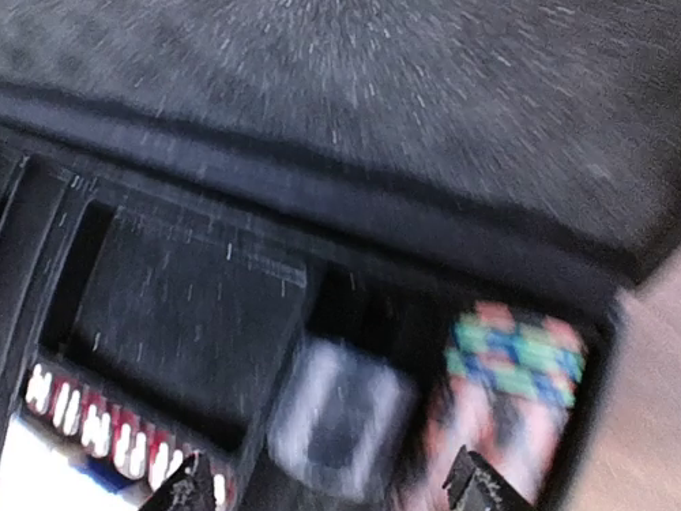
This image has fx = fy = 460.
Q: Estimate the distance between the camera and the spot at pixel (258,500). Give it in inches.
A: 5.5 inches
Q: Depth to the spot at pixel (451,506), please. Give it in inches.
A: 3.7 inches
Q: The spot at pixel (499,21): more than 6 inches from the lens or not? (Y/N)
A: N
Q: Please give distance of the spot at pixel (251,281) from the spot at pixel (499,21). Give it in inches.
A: 4.7 inches
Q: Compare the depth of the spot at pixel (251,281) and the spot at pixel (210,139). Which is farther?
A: the spot at pixel (251,281)
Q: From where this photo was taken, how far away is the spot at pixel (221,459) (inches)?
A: 5.5 inches
